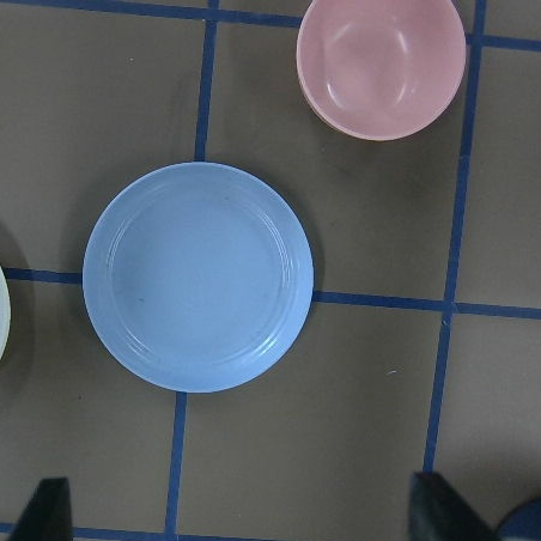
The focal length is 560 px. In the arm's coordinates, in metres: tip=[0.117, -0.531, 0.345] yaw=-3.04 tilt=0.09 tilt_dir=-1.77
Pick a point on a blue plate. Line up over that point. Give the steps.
Blue plate: pixel (199, 260)
Where the gripper would land: (199, 342)
Gap right in the picture ≈ 0.002 m
Gap up in the picture ≈ 0.075 m
Picture right, in the arm's axes = (cos(yaw), sin(yaw)) = (cos(-3.04), sin(-3.04)) = (-0.995, -0.101)
Picture up, in the arm's axes = (-sin(yaw), cos(yaw)) = (0.101, -0.995)
Move = gap right × picture right + gap up × picture up = 0.002 × (-0.995, -0.101) + 0.075 × (0.101, -0.995) = (0.006, -0.075) m
Goal = tip + move = (0.117, -0.531) + (0.006, -0.075) = (0.123, -0.606) m
Length of the move = √(0.006² + (-0.075)²) = 0.075 m
Lined up already (within 0.02 m)? 0.075 ≥ 0.02, so no
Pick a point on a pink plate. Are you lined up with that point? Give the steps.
Pink plate: pixel (380, 62)
Where the gripper would land: (199, 342)
Gap right in the picture ≈ 0.163 m
Gap up in the picture ≈ 0.244 m
Picture right, in the arm's axes = (cos(yaw), sin(yaw)) = (cos(-3.04), sin(-3.04)) = (-0.995, -0.101)
Picture up, in the arm's axes = (-sin(yaw), cos(yaw)) = (0.101, -0.995)
Move = gap right × picture right + gap up × picture up = 0.163 × (-0.995, -0.101) + 0.244 × (0.101, -0.995) = (-0.138, -0.259) m
Goal = tip + move = (0.117, -0.531) + (-0.138, -0.259) = (-0.021, -0.790) m
Length of the move = √((-0.138)² + (-0.259)²) = 0.293 m
Lined up (within 0.02 m)? 0.293 ≥ 0.02, so no
